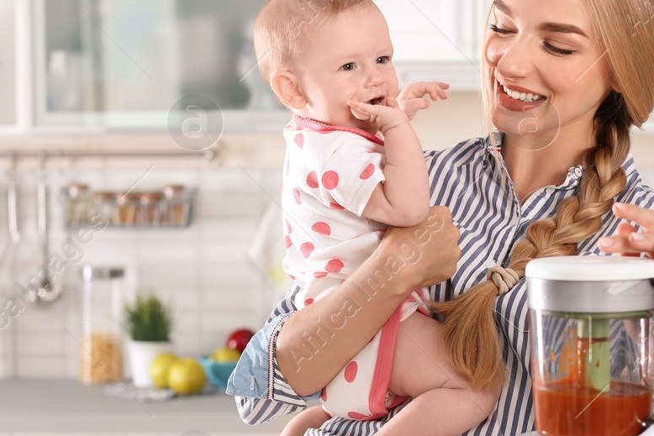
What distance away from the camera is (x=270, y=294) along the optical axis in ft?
10.4

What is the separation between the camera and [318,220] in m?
1.41

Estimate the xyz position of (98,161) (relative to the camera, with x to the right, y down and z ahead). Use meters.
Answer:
(-0.60, -0.15, 3.23)

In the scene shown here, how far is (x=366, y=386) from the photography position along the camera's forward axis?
1347 millimetres

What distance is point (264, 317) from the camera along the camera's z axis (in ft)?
10.3

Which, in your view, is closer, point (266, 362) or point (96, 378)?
point (266, 362)

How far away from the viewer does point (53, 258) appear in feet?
10.6

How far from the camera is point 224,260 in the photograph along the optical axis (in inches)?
126

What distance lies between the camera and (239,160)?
3203 mm

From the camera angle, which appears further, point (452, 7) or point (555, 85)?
point (452, 7)

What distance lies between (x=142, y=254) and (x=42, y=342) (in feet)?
1.17

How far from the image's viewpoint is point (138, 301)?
301 cm

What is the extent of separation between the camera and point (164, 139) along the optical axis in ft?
10.5

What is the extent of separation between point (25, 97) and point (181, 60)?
0.38 meters

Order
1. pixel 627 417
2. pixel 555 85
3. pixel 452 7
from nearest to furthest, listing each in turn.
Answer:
1. pixel 627 417
2. pixel 555 85
3. pixel 452 7

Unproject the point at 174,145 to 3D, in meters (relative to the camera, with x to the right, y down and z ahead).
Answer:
(-0.40, -0.19, 3.20)

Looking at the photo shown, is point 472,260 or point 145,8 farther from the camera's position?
point 145,8

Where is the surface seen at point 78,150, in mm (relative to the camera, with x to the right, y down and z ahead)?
(-658, -177, 3240)

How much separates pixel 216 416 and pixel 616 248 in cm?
164

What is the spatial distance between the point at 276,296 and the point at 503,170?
5.86 ft

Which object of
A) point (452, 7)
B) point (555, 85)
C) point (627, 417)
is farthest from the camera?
point (452, 7)

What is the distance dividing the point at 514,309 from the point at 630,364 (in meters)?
0.25

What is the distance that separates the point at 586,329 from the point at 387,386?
36 cm
